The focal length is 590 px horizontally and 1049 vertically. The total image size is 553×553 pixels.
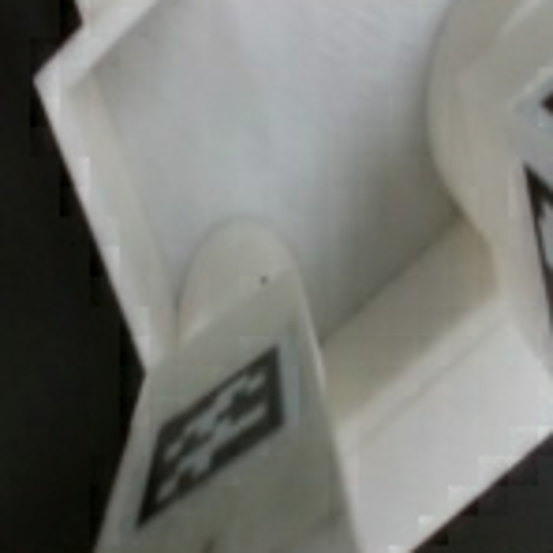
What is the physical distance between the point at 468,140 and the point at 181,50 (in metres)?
0.064

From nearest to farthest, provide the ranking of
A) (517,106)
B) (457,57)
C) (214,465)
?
(214,465)
(517,106)
(457,57)

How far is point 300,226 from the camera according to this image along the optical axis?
0.147m

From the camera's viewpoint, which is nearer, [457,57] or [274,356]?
[274,356]

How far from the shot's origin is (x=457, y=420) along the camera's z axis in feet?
0.436

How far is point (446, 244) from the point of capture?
5.87 inches

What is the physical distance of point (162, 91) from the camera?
0.137 m

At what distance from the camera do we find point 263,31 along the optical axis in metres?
0.137

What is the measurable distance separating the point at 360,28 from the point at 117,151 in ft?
0.193

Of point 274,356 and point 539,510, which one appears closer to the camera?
point 274,356

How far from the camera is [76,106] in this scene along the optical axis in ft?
0.375

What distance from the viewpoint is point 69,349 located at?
14.7 cm

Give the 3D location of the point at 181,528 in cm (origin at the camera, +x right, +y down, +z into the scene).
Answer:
(-1.2, 1.7, 7.0)

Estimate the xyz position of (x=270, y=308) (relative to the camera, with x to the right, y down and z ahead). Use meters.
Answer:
(-0.001, 0.003, 0.107)

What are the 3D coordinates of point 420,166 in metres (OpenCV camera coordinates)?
(0.035, -0.015, 0.148)

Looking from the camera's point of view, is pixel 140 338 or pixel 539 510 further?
pixel 539 510

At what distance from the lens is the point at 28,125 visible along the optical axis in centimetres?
13.5

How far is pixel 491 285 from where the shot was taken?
13.1 centimetres

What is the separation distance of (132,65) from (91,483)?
0.064m

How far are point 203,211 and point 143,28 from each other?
0.028 meters

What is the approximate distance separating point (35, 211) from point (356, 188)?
0.078m

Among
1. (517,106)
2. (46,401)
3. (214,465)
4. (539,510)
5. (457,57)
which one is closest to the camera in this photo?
(214,465)
